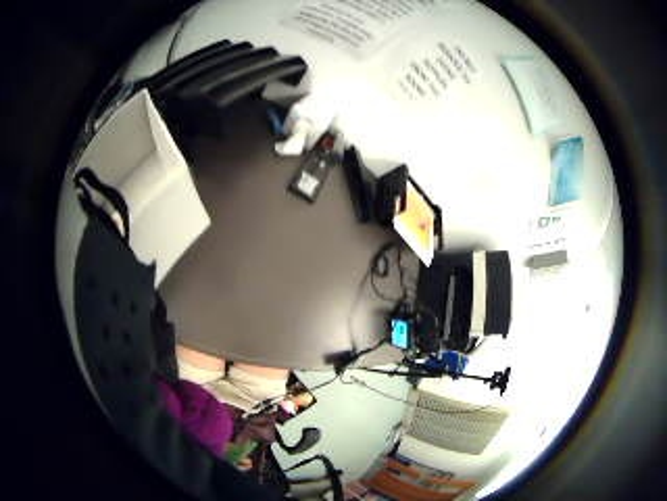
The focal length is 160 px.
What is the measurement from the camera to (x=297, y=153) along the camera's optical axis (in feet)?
1.381

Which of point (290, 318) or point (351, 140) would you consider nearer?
point (290, 318)

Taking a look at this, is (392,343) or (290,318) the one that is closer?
(290,318)

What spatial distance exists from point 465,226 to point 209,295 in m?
1.167

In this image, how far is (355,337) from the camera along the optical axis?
18.26 inches

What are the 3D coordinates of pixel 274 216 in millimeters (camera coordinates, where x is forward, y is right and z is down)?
(385, -166, -66)

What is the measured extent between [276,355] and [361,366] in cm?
31.8

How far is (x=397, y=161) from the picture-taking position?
22.49 inches

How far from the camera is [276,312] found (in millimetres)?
345

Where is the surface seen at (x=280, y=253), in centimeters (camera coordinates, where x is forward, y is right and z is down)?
(37.9, -14.5, 3.0)

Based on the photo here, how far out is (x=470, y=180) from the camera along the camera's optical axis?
1.682 ft

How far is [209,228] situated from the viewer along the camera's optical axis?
28.6cm

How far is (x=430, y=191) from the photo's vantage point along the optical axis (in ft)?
2.127

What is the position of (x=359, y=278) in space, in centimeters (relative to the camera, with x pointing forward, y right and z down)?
(51.2, 6.9, 12.3)

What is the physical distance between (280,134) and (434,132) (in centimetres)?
51.1

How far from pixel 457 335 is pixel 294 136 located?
4.480 ft

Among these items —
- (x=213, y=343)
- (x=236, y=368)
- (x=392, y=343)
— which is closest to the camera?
(x=213, y=343)

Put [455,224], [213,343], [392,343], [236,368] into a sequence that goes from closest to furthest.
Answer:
1. [213,343]
2. [236,368]
3. [392,343]
4. [455,224]

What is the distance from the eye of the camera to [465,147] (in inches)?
15.68

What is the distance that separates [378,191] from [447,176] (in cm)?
30.7

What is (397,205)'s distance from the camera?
53.0cm

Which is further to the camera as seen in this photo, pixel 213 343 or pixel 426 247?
pixel 426 247

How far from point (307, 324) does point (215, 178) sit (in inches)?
17.37
